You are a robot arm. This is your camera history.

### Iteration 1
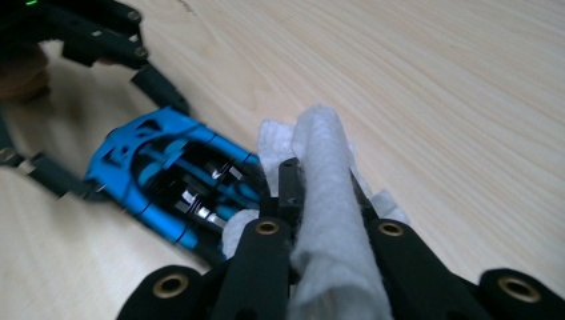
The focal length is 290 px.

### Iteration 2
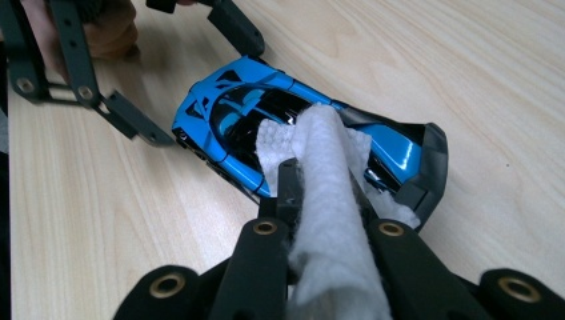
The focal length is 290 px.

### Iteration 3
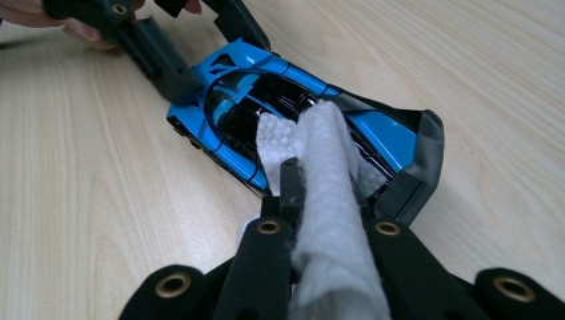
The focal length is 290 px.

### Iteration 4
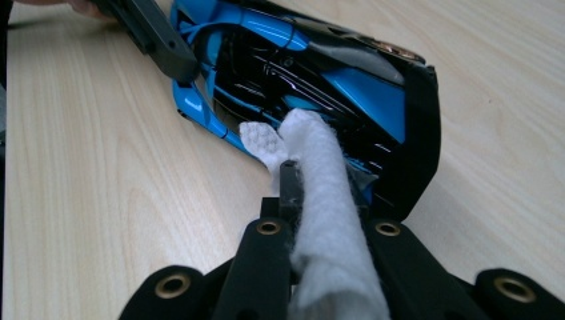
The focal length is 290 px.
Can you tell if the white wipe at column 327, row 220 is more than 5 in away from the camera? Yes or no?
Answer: no
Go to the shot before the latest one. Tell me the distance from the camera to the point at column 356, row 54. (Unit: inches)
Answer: 7.9
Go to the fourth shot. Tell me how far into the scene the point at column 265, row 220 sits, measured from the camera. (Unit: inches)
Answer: 2.8
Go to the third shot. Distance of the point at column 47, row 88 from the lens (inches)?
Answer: 8.8
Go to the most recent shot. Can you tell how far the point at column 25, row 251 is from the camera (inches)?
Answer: 5.6
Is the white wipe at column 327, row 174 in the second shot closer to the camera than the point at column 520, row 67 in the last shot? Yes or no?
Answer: yes
